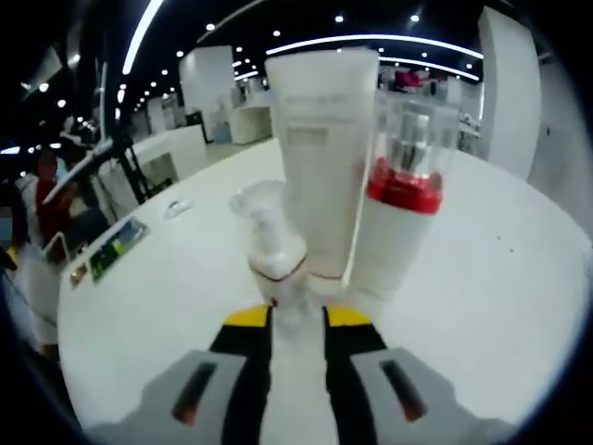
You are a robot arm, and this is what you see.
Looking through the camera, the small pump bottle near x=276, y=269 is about 8.7 cm away.
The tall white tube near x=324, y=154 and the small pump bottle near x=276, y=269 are 6.1 cm apart.
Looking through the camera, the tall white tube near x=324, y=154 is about 9.4 cm away.
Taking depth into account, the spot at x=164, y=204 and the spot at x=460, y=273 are 52.5 cm apart.
